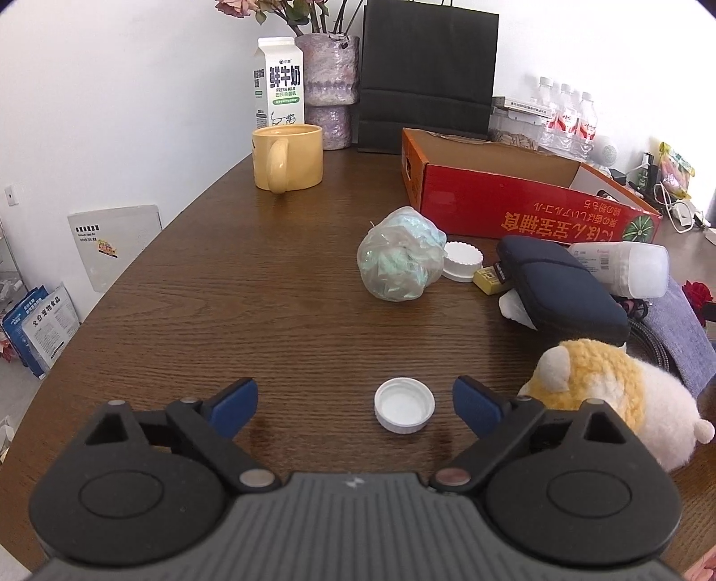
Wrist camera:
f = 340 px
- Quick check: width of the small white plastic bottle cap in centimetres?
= 3.1
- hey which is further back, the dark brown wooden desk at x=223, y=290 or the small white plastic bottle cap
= dark brown wooden desk
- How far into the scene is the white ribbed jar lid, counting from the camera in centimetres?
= 25.5
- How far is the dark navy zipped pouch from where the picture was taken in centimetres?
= 17.3
